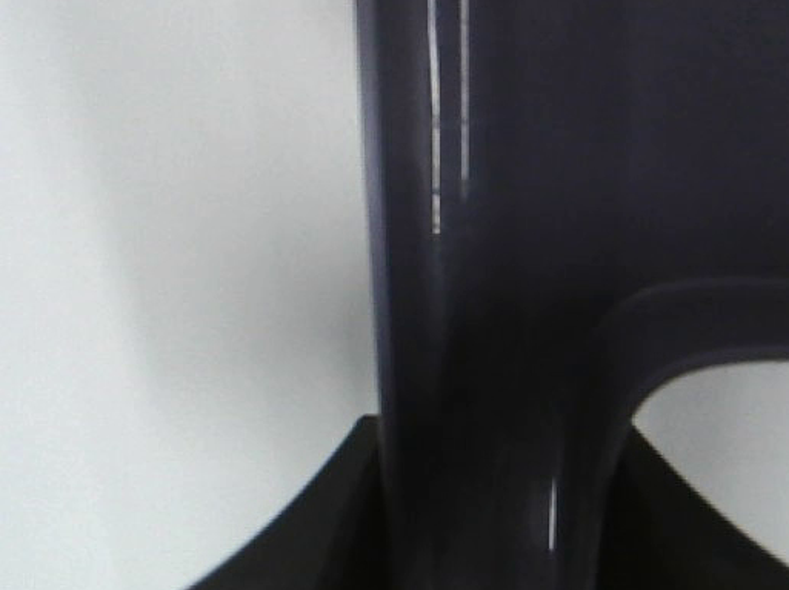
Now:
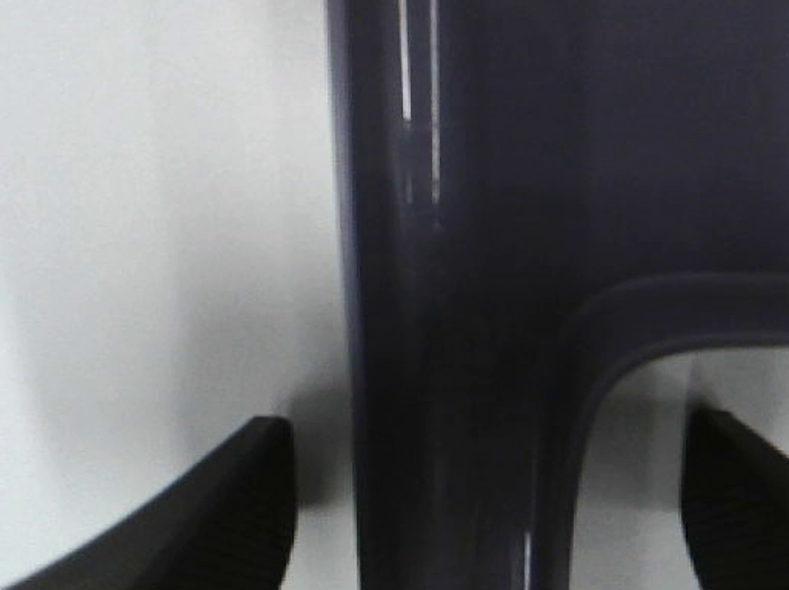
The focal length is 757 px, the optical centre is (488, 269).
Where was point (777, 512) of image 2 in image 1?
on the gripper
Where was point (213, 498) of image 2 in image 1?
on the gripper
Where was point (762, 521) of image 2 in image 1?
on the gripper
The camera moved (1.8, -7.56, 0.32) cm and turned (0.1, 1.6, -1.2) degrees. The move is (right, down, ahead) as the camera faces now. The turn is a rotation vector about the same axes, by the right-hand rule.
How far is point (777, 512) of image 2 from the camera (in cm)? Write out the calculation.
Match in image 1: it moves with the camera, so can't triangulate
Depth by eye: about 9.0 cm
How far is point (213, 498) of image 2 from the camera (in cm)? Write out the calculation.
Match in image 1: it moves with the camera, so can't triangulate
Depth by eye: about 9.0 cm
